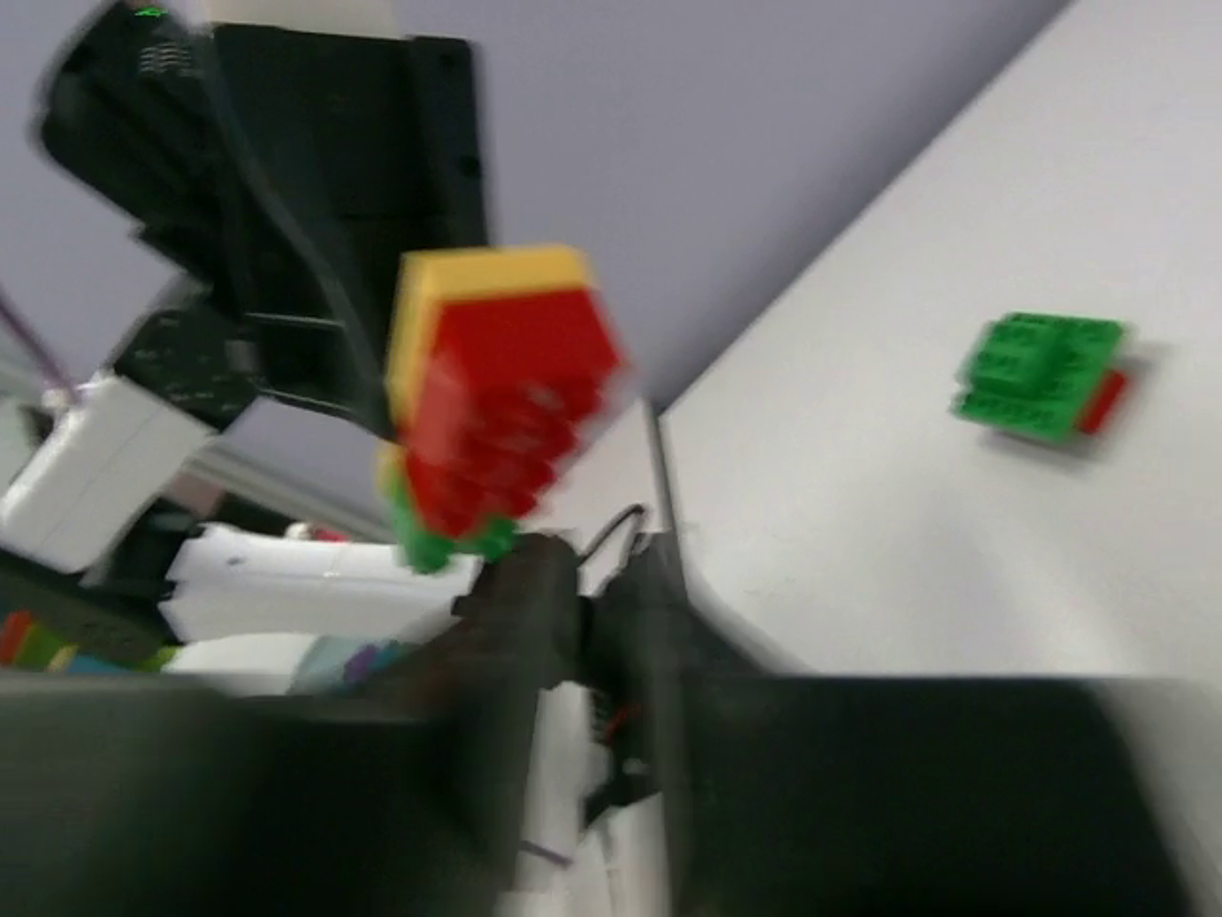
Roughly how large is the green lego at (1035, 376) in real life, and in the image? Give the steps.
Physical size ≈ 6.0 cm
Edge pixels: (1020, 434), (1053, 316)
Apparent size = √((1053 - 1020)² + (434 - 316)²) = 123 px
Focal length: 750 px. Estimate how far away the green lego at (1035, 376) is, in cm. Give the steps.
Distance from the camera = focal length × physical size / apparent size = 750 × 6.0 / 123 = 36.6 cm
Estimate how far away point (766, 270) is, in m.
0.68
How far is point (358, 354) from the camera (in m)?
0.18
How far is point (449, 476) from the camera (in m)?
0.16
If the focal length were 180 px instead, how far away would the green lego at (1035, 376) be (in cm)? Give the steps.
Distance from the camera = focal length × physical size / apparent size = 180 × 6.0 / 123 = 8.8 cm
